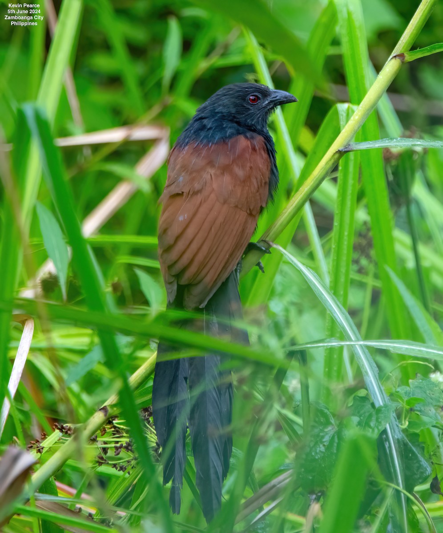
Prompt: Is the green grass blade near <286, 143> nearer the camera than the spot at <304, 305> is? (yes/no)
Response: yes

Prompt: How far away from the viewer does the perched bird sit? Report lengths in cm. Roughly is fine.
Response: approx. 68cm

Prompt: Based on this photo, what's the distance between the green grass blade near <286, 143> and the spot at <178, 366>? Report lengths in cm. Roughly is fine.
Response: approx. 26cm

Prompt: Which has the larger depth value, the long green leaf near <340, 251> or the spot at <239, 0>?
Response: the long green leaf near <340, 251>

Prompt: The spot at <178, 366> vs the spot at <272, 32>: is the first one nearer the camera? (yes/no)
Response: no

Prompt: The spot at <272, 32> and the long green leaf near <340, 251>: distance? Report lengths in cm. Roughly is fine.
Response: approx. 35cm

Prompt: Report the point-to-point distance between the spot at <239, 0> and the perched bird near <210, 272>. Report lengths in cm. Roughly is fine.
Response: approx. 35cm

